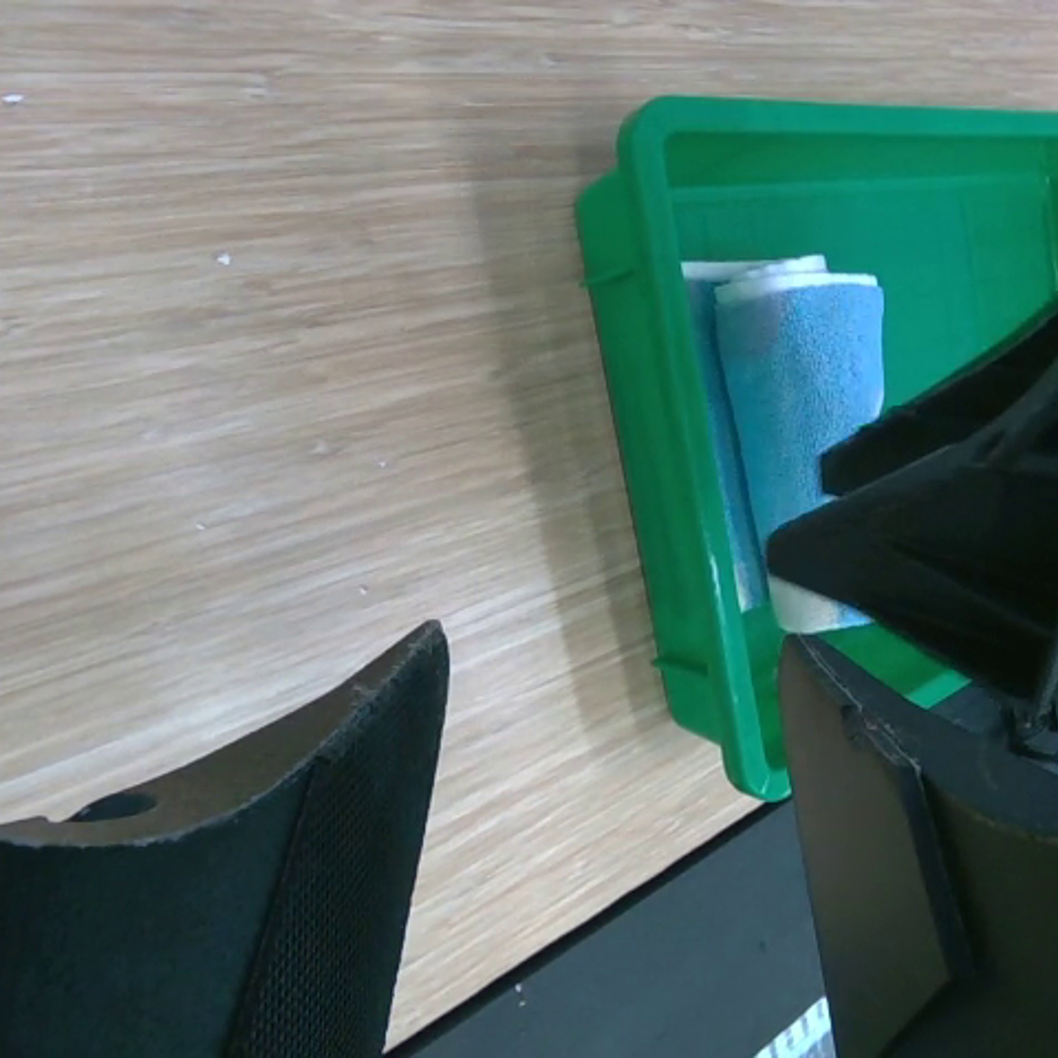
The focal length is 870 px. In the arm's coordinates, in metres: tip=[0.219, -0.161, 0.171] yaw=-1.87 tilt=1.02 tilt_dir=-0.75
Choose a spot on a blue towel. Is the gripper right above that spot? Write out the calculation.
Blue towel: pixel (796, 336)
Spot straight below the gripper: (337, 587)
Offset right in the image ≈ 0.148 m
Offset up in the image ≈ 0.090 m
Image right, in the arm's axes = (cos(yaw), sin(yaw)) = (cos(-1.87), sin(-1.87)) = (-0.295, -0.956)
Image up, in the arm's axes = (-sin(yaw), cos(yaw)) = (0.956, -0.295)
Move = offset right × image right + offset up × image up = 0.148 × (-0.295, -0.956) + 0.090 × (0.956, -0.295) = (0.042, -0.168) m
New position = tip + move = (0.219, -0.161) + (0.042, -0.168) = (0.261, -0.329) m
Distance to move = √(0.042² + (-0.168)²) = 0.173 m
Lined up (within 0.02 m)? 0.173 ≥ 0.02, so no
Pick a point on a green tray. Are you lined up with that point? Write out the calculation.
Green tray: pixel (973, 210)
Spot straight below the gripper: (337, 587)
Offset right in the image ≈ 0.338 m
Offset up in the image ≈ 0.193 m
Image right, in the arm's axes = (cos(yaw), sin(yaw)) = (cos(-1.87), sin(-1.87)) = (-0.295, -0.956)
Image up, in the arm's axes = (-sin(yaw), cos(yaw)) = (0.956, -0.295)
Move = offset right × image right + offset up × image up = 0.338 × (-0.295, -0.956) + 0.193 × (0.956, -0.295) = (0.085, -0.380) m
New position = tip + move = (0.219, -0.161) + (0.085, -0.380) = (0.304, -0.541) m
Distance to move = √(0.085² + (-0.380)²) = 0.389 m
Lined up (within 0.02 m)? 0.389 ≥ 0.02, so no
